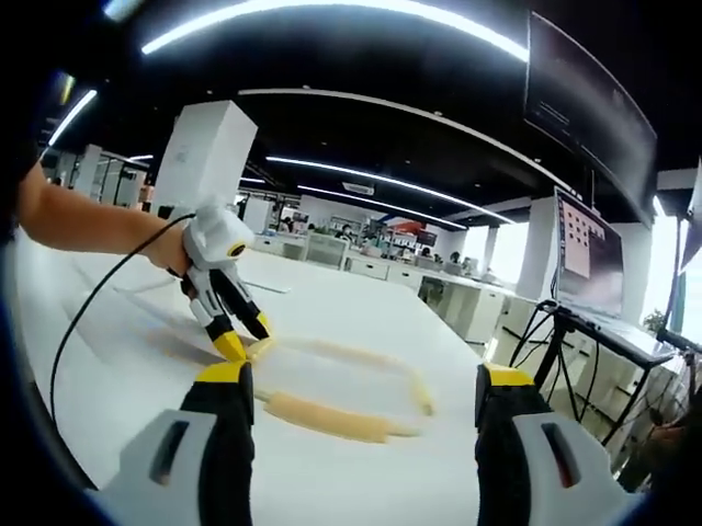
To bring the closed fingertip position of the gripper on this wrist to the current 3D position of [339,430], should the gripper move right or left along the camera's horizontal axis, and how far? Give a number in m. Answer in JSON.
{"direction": "left", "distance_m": 0.032}

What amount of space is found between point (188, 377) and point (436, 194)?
536.7 cm

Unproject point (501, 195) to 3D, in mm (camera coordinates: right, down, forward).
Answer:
(2940, -1529, 4113)

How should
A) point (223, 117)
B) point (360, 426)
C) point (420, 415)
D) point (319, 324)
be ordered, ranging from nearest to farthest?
point (360, 426)
point (420, 415)
point (319, 324)
point (223, 117)

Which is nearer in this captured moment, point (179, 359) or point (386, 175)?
point (179, 359)

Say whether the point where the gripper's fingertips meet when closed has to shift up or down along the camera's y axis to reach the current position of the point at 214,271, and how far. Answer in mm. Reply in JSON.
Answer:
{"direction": "up", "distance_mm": 51}

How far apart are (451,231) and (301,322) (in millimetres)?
5365

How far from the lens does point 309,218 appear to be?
5.000 m

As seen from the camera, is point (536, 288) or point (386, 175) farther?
point (386, 175)

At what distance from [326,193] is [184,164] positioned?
323.1cm

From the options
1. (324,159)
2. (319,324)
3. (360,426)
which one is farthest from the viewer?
(324,159)

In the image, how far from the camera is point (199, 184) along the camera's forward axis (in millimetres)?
2405

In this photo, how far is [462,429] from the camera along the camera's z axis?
0.192 metres

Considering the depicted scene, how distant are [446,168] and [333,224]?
2677mm

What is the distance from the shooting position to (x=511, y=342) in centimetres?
309.2

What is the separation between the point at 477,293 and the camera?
2634mm

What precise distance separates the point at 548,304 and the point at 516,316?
13.141 ft

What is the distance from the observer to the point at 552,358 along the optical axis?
1.343ft

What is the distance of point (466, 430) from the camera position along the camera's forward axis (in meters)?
0.189

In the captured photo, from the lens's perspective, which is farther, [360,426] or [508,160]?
[508,160]

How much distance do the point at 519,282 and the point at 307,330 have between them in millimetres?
4559

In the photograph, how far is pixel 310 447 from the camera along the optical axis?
14.3 centimetres

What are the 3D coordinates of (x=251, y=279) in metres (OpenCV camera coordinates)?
(-0.319, 0.036, 0.608)

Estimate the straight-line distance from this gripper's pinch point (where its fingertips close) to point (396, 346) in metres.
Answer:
0.292

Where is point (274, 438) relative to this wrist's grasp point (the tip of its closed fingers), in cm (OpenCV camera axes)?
(-8.4, 8.6, 1.3)

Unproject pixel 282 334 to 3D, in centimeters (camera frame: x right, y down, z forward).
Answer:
(-12.9, 10.7, 34.2)

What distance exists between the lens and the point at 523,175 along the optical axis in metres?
3.009
